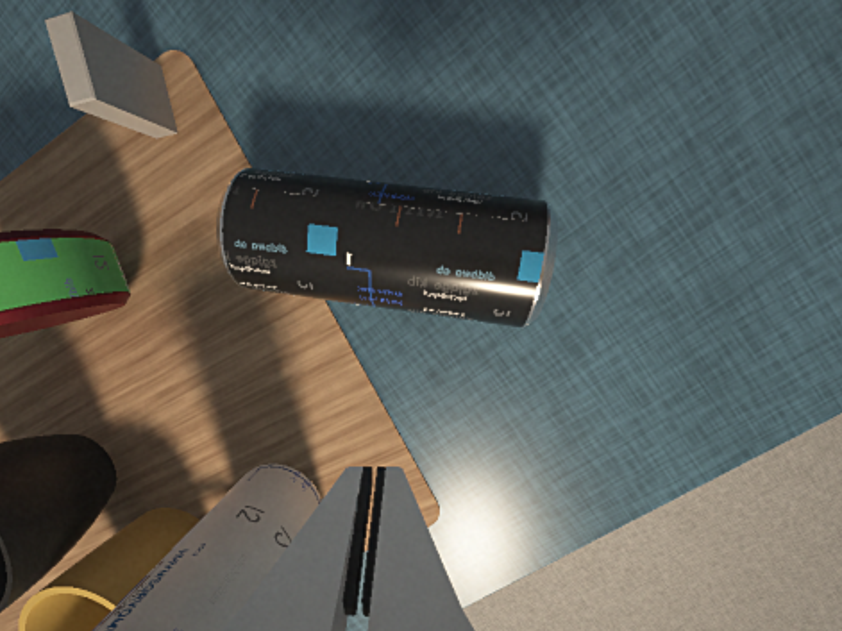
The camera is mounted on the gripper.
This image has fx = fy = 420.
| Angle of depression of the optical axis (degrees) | 80 |
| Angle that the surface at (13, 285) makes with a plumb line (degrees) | 41 |
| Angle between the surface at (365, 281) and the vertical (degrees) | 58 |
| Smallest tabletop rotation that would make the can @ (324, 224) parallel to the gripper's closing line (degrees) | 7 |
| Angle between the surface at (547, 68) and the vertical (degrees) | 90 |
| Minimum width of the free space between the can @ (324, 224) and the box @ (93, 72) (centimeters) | 5.5 |
